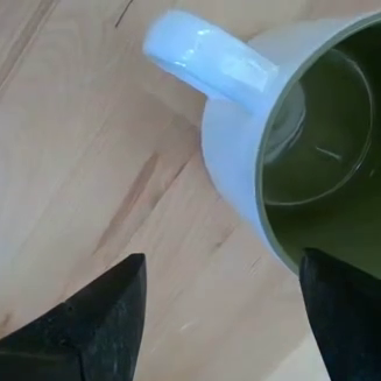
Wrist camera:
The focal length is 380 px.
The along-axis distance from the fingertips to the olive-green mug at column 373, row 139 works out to 10 centimeters.
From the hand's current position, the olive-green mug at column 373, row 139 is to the right.
